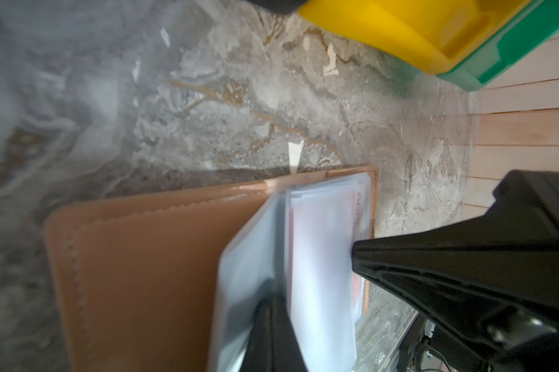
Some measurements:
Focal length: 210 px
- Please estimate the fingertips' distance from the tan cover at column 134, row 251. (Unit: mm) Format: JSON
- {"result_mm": 62}
